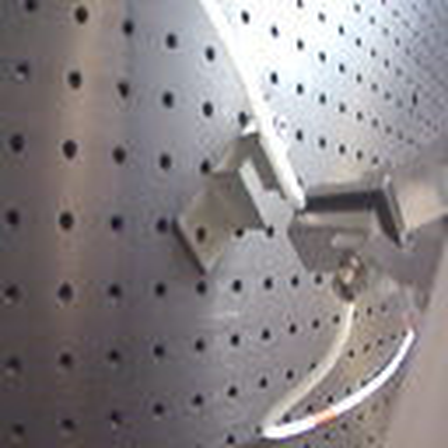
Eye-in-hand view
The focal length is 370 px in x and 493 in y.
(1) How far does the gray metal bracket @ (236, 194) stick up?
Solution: About 29 millimeters
